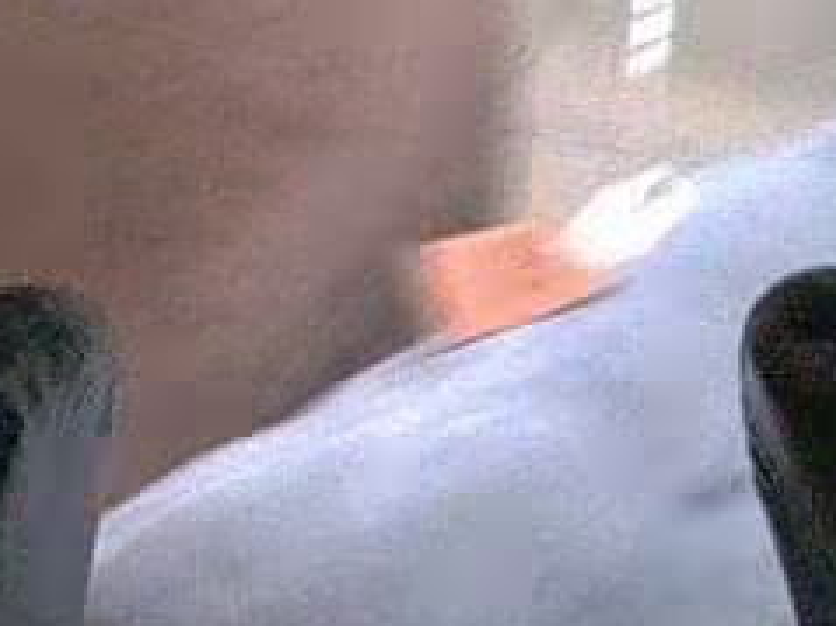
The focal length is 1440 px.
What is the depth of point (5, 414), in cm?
7.4
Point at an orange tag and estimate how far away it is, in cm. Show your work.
Position in the image: (498, 281)
Opposite edges: (429, 297), (571, 259)
Size in pixels = √((571 − 429)² + (297 − 259)²) = 147 px
Physical size ≈ 4.2 cm
Distance from the camera = focal length × physical size / size in pixels = 1440 × 4.2 / 147 = 41.1 cm
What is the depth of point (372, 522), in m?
0.35
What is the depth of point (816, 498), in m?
0.09
